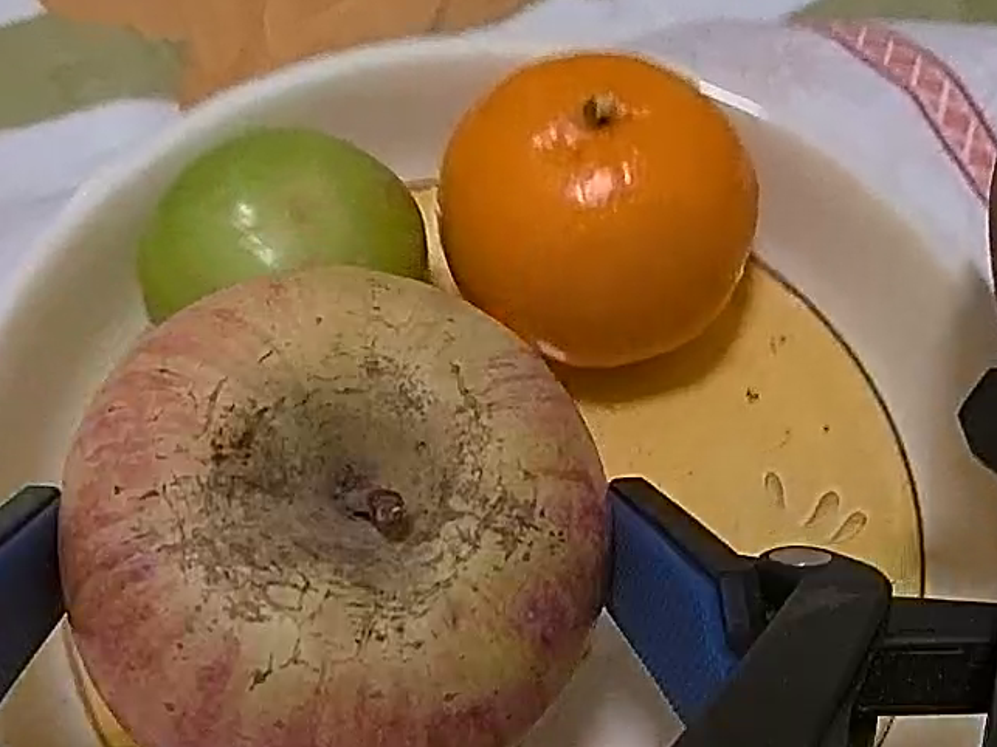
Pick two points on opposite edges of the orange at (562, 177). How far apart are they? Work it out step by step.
Real span ≈ 6.2 cm
Opposite edges: (471, 107), (727, 304)
Apparent span = √((727 − 471)² + (304 − 107)²) = 323 px
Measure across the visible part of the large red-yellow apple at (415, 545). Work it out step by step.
Real span ≈ 6.4 cm
Opposite edges: (61, 545), (607, 545)
Apparent span = 607 − 61 = 546 px
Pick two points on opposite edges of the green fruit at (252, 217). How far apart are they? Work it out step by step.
Real span ≈ 5.1 cm
Opposite edges: (138, 235), (411, 194)
Apparent span = √((411 − 138)² + (235 − 194)²) = 276 px
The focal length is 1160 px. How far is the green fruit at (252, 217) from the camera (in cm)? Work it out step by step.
Distance from the camera = focal length × real span / apparent span = 1160 × 5.1 / 276 = 21.4 cm
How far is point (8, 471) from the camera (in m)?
0.205
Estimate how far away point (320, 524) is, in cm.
12.4
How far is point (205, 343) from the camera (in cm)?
13.8
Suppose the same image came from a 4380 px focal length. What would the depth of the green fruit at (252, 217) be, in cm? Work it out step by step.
Distance from the camera = focal length × real span / apparent span = 4380 × 5.1 / 276 = 80.9 cm
